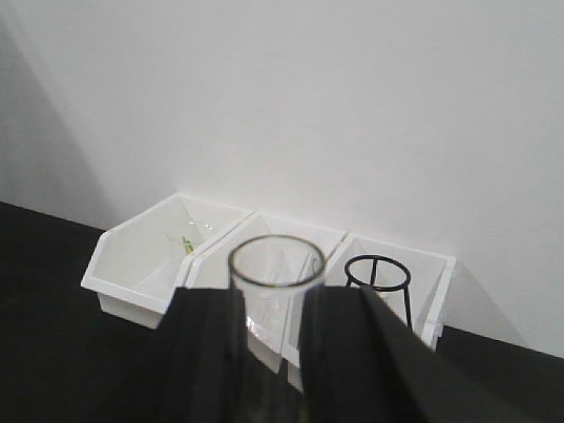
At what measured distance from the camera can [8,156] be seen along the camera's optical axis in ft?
3.440

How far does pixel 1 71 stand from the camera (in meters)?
0.972

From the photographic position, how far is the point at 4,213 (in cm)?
106.4

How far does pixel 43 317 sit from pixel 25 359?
0.294 feet

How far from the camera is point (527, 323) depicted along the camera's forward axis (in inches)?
28.58

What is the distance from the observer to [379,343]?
0.094 metres

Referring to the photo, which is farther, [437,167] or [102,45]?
[102,45]

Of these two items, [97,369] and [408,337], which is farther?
[97,369]

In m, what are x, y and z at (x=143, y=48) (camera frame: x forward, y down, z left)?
(0.824, -0.263, 0.224)

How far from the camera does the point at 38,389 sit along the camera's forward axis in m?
0.626

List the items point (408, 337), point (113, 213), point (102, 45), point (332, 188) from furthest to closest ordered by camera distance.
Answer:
point (113, 213) > point (102, 45) > point (332, 188) > point (408, 337)

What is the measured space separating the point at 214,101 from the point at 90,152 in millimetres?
297

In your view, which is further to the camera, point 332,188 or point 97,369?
point 332,188

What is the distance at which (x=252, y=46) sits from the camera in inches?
29.32

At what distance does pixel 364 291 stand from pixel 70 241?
0.941 metres

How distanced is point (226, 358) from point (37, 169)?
1057mm

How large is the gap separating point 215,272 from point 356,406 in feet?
2.161

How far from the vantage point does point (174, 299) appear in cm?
11.2

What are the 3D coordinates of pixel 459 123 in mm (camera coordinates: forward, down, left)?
(666, -113, -226)

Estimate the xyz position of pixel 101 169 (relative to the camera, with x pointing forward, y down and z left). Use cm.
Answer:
(95.7, -7.8, 33.5)

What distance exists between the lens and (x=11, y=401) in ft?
1.993

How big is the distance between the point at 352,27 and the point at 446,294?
0.365 meters

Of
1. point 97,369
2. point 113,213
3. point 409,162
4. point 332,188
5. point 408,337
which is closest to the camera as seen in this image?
point 408,337
